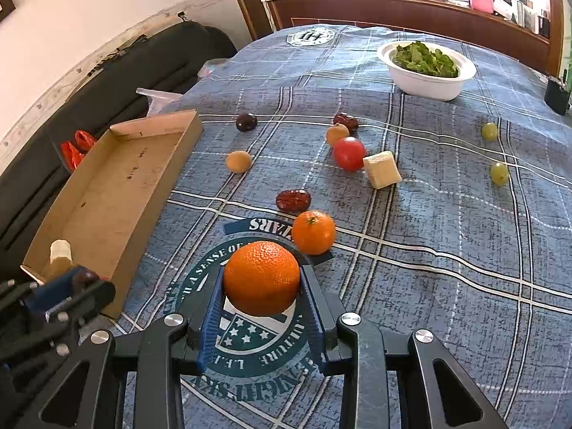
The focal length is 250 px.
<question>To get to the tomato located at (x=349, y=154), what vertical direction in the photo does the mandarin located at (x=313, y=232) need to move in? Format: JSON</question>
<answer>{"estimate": "up"}</answer>
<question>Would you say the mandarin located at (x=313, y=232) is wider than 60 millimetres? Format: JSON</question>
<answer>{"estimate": false}</answer>
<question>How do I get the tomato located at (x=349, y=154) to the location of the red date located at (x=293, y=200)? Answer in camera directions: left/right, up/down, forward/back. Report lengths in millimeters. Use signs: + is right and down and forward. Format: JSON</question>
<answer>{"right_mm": -55, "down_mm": 44, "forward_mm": -4}</answer>
